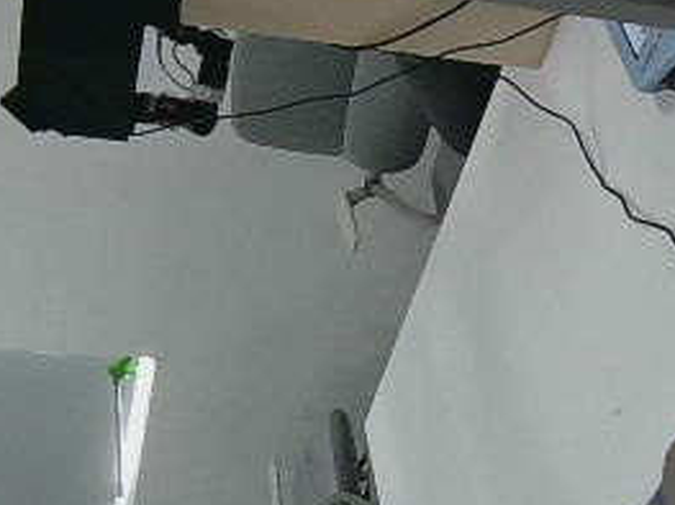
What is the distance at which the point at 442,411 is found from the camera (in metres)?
1.51

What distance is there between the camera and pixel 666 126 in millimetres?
1033

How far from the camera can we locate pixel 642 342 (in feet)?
3.43

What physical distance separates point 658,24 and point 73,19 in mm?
802

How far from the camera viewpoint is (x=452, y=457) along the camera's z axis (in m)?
1.46

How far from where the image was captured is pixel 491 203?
4.609 ft

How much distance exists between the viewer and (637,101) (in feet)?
3.55

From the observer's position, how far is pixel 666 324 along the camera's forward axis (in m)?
1.01

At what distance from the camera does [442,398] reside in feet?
4.98

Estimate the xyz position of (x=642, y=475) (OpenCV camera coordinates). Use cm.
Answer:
(26.8, 19.6, 102.9)

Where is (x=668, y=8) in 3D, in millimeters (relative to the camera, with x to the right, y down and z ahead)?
(138, -102, 494)

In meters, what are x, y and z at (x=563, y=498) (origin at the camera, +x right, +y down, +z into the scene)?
(0.225, 0.246, 1.171)

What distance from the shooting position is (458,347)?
1.47 m
